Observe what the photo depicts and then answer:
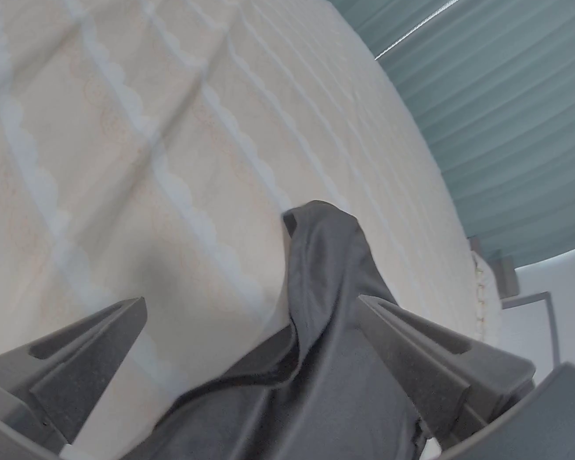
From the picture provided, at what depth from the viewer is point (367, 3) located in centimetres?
85.0

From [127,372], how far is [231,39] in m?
0.314

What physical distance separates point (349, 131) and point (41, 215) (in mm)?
372

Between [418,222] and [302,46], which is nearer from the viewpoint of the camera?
[302,46]

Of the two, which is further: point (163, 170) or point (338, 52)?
point (338, 52)

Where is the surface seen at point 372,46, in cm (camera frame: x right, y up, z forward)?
(52.5, 99.2, 100.1)

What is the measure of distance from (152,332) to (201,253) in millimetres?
55

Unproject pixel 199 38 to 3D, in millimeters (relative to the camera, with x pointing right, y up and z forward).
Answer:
(-82, 188, 164)

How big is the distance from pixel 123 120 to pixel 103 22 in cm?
10.8

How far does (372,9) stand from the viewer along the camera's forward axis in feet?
2.831

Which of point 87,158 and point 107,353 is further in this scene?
point 87,158

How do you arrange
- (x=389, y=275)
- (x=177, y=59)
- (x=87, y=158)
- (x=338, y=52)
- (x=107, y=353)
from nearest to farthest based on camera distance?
1. (x=107, y=353)
2. (x=87, y=158)
3. (x=177, y=59)
4. (x=389, y=275)
5. (x=338, y=52)

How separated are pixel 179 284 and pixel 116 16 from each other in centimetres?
23.0

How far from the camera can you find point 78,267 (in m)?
0.085

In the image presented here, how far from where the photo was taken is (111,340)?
6.3 cm

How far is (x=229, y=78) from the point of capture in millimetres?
183

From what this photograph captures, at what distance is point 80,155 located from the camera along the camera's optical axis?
3.55 inches

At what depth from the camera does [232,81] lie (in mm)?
184

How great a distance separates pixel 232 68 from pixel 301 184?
0.458 feet

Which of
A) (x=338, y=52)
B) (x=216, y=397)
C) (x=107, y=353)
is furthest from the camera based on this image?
(x=338, y=52)

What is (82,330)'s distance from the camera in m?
0.054

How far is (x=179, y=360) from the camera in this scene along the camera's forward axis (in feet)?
0.375

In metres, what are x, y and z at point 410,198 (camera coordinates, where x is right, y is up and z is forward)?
(0.266, 0.059, 0.466)
